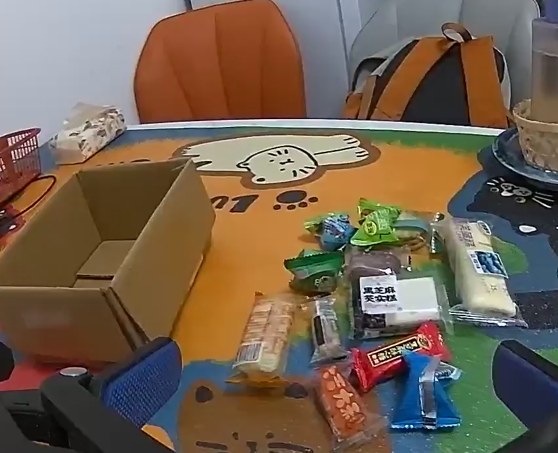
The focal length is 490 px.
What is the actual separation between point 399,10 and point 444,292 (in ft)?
2.898

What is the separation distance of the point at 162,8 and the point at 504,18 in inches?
38.29

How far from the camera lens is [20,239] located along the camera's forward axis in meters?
0.433

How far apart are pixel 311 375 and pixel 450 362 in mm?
106

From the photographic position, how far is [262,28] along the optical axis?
126.4 centimetres

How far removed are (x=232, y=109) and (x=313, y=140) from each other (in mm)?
709

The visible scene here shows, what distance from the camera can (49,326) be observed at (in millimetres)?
372

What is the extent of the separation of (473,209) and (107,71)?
3.487 feet

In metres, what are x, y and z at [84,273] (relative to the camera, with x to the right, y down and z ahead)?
(-0.220, 0.052, 0.521)

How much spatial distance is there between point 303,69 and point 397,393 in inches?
47.16

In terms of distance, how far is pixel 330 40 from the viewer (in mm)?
1301

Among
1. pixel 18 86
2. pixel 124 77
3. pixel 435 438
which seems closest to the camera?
pixel 435 438

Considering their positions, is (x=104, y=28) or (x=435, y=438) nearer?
(x=435, y=438)

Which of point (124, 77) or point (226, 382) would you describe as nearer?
point (226, 382)

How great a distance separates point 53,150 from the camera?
85.9 cm

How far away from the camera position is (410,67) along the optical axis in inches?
37.40

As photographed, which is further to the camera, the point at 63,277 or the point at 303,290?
the point at 63,277

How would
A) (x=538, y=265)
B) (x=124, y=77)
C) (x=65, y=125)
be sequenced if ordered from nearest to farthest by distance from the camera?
(x=538, y=265) < (x=65, y=125) < (x=124, y=77)

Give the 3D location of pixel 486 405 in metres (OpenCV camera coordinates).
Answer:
(0.142, 0.126, 0.302)

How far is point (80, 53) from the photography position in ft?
3.688

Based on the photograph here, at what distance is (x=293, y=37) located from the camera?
48.70 inches

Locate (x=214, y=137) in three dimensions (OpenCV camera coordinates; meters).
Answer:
(-0.112, -0.151, 0.820)

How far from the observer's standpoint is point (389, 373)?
33.5 centimetres
